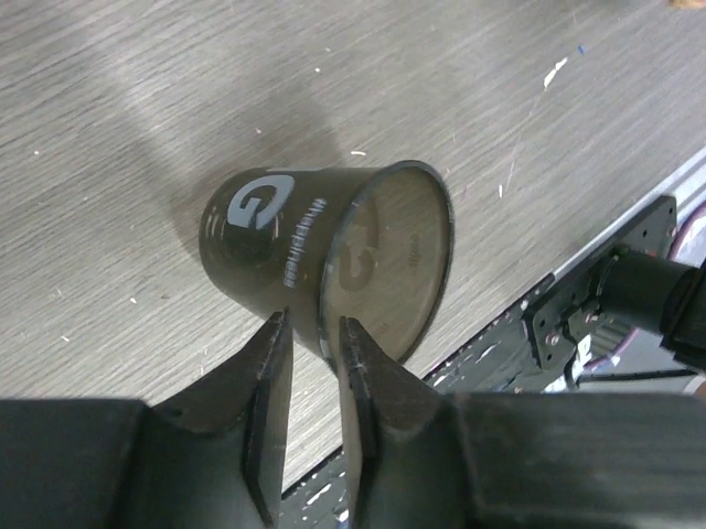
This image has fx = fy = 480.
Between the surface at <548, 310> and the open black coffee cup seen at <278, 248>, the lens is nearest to the open black coffee cup seen at <278, 248>.
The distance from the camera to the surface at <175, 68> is 20.9 cm.
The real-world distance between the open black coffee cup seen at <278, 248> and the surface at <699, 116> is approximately 47.4 cm.
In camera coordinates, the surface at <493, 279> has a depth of 36.9 cm.
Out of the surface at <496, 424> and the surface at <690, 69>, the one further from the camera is the surface at <690, 69>.
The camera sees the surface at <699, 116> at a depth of 46.4 cm.
